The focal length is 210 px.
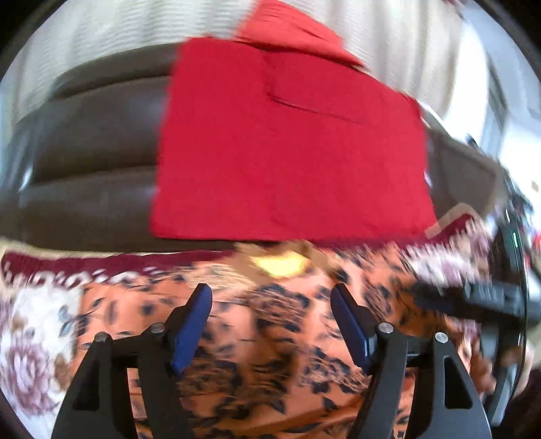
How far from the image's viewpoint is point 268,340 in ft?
0.733

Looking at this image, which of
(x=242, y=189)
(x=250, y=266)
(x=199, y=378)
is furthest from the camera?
(x=242, y=189)

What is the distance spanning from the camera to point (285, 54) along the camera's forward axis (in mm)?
426

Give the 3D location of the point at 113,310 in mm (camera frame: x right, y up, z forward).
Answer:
(-216, -109, 212)

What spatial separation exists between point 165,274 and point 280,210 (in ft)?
0.848

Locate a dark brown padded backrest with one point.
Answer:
(94, 135)

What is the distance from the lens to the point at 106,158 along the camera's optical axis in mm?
351

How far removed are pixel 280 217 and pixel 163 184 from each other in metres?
0.249

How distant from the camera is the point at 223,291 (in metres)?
0.274

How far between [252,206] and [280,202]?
6.0cm

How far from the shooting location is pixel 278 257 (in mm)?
344

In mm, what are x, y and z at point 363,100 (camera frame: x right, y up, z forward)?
(295, 410, 502)

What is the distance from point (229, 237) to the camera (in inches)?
15.75

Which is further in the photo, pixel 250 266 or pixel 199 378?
pixel 250 266

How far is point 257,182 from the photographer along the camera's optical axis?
415 millimetres

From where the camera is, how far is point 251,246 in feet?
1.209

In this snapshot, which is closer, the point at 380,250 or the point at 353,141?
the point at 380,250

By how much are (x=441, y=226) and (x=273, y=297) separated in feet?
2.421
